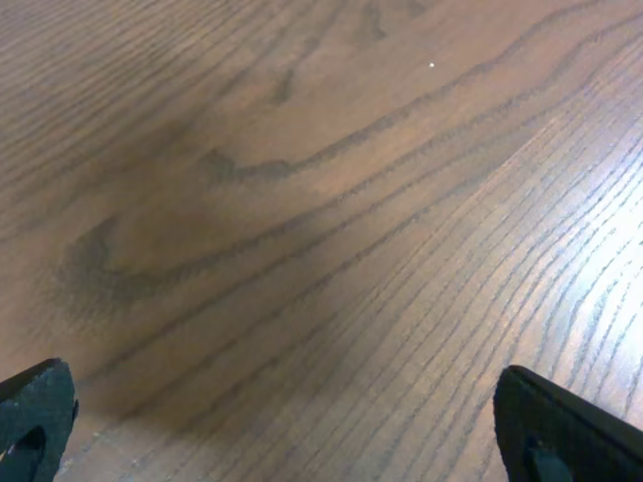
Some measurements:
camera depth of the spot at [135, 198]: 18.2 centimeters
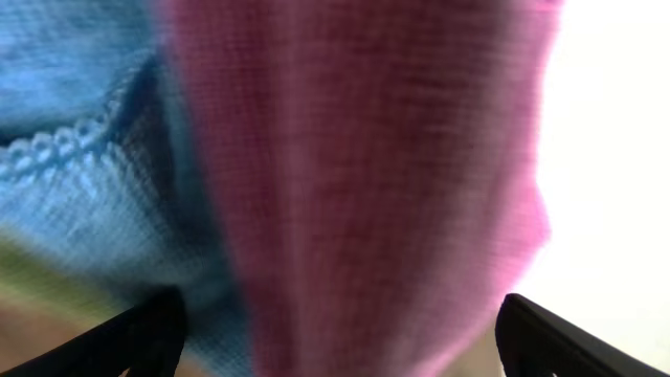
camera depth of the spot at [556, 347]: 7.0 centimeters
